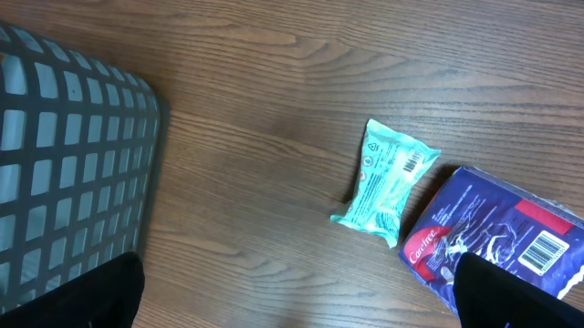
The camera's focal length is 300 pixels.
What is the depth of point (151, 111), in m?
0.339
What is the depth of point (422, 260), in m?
0.299
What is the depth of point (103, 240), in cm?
30.4
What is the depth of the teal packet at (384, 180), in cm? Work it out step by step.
True size: about 12.1 cm
Edges: (361, 231), (405, 135)
Apparent size = sqrt((405 - 361)^2 + (231 - 135)^2) = 106 px
Distance = focal length * true size / apparent size = 300 * 12.1 / 106 = 34.2 cm
